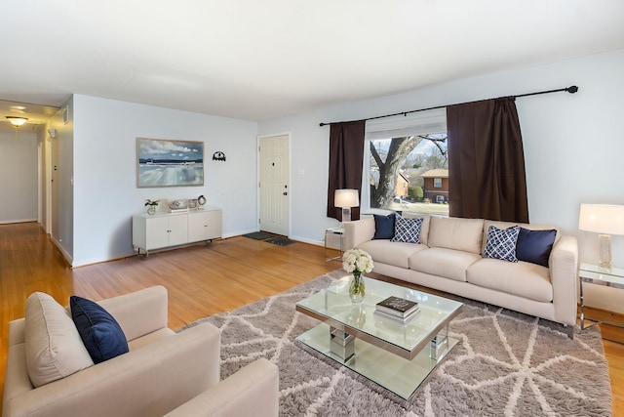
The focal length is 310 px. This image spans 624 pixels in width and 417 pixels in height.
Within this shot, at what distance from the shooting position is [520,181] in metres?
3.42

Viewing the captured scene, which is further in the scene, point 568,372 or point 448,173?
point 448,173

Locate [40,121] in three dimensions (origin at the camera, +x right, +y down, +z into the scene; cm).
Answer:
(-554, -177, 636)

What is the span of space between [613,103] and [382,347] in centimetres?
326

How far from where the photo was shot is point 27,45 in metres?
2.71

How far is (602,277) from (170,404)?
321 cm

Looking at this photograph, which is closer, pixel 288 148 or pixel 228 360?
pixel 228 360

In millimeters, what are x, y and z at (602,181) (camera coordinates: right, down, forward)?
(2833, -267, 3047)

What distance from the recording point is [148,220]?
479 cm

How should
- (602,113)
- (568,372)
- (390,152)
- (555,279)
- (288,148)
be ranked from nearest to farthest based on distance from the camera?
1. (568,372)
2. (555,279)
3. (602,113)
4. (390,152)
5. (288,148)

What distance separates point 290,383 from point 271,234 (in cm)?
463

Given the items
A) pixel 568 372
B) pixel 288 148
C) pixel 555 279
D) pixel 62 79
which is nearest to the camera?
pixel 568 372

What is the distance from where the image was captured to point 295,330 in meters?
2.56

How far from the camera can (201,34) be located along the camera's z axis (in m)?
2.56

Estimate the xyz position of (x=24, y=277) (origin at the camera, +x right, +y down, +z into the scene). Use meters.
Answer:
(-3.61, 0.87, 3.92)

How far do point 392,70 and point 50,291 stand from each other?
15.0 ft

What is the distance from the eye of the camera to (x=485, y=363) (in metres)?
2.12

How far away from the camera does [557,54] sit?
9.98 feet

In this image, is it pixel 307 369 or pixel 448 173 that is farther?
pixel 448 173

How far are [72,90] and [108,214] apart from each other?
1780mm

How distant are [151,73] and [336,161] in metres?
2.84

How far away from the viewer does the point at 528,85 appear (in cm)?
341

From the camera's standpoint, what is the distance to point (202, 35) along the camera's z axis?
2580 millimetres
